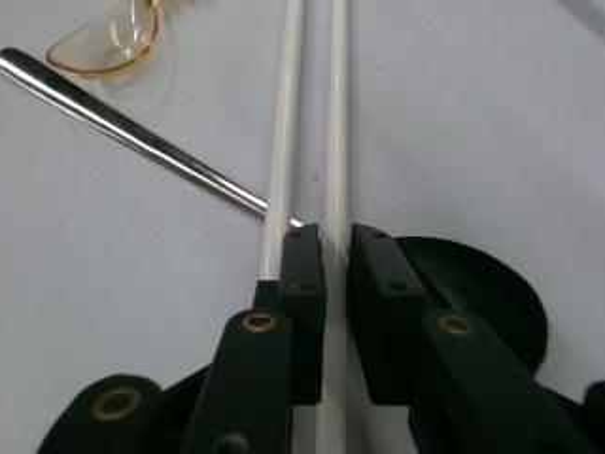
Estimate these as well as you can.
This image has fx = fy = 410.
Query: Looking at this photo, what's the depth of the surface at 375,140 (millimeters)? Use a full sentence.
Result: Along the camera's viewing axis, the surface at 375,140 is 126 millimeters out.
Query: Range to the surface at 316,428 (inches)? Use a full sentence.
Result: The camera is separated from the surface at 316,428 by 3.2 inches.
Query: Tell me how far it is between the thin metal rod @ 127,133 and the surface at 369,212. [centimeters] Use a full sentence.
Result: In the real scene, the thin metal rod @ 127,133 and the surface at 369,212 are separated by 7.9 centimeters, point to point.
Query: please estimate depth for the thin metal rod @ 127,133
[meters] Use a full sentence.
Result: In this image, the depth of the thin metal rod @ 127,133 is roughly 0.127 meters.
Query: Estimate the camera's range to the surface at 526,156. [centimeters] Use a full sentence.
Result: Relative to the camera, the surface at 526,156 sits at a depth of 12.3 centimeters.
